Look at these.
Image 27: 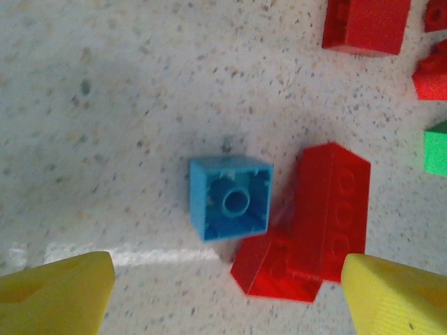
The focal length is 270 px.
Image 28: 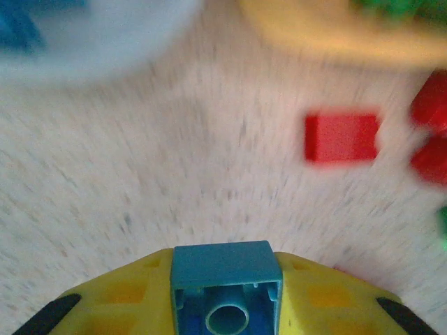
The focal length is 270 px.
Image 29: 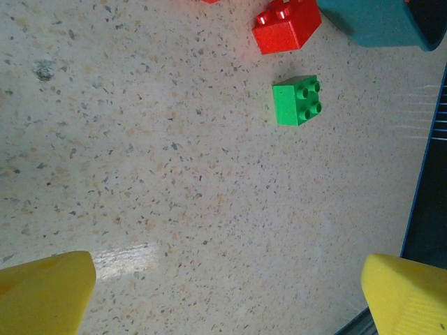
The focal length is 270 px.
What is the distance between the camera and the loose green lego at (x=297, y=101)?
Roughly 199 mm.
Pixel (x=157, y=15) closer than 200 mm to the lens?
Yes.
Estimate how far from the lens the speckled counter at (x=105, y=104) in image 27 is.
Roughly 106 mm.
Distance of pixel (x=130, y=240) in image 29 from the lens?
Roughly 154 mm.
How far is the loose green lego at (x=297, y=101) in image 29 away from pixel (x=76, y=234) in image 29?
Roughly 165 mm.
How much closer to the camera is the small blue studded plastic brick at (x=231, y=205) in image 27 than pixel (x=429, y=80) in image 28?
47 mm.
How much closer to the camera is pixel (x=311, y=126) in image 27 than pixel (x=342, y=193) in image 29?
178 mm.
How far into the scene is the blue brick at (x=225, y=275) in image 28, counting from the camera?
Roughly 72 mm.
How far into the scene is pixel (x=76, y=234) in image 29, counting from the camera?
Roughly 134 mm.
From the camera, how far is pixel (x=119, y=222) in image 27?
Roughly 120 mm.
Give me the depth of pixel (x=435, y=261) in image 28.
Roughly 198 mm.
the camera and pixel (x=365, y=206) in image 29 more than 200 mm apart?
Yes.
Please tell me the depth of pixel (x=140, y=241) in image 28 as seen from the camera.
Roughly 162 mm.
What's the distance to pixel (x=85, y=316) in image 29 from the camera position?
Roughly 144 mm.
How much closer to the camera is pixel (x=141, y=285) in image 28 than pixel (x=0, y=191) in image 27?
31 mm.
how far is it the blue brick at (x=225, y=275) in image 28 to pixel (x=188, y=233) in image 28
Roughly 97 mm.
